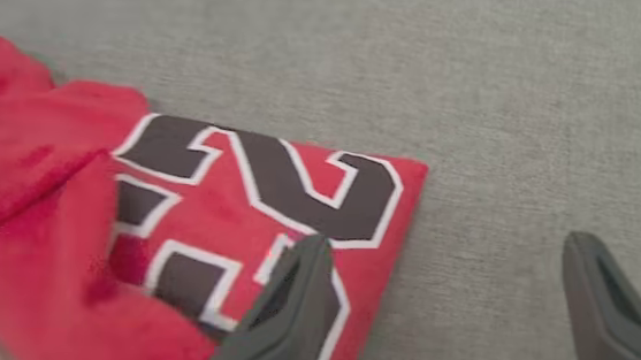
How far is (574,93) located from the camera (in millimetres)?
213

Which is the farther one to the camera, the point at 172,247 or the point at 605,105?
the point at 605,105

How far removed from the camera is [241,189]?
0.168m

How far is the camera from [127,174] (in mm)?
170

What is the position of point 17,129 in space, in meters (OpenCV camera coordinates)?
(-0.082, -0.014, 0.174)

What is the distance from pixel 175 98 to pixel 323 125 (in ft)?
0.196

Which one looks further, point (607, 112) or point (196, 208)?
point (607, 112)

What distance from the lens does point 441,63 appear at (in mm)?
228

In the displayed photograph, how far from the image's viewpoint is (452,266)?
0.184m

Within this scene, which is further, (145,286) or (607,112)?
(607,112)

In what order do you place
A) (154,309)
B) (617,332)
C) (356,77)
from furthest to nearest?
(356,77)
(154,309)
(617,332)

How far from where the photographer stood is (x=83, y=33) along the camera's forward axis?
10.19 inches

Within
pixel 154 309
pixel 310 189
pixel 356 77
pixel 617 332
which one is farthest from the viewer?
pixel 356 77

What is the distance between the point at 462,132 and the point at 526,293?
65mm

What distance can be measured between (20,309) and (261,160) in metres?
0.069

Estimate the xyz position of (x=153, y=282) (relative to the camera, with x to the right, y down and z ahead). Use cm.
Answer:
(-3.8, 2.4, 14.5)

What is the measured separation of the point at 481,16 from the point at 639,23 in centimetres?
7.2

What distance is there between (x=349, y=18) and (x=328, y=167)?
9.5 centimetres

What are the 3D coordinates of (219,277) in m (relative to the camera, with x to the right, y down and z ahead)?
(-0.024, 0.024, 0.149)

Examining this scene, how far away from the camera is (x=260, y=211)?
0.164 m

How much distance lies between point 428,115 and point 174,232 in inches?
4.15

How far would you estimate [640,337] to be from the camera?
7.5 centimetres

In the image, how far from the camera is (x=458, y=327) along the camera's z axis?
0.175 m
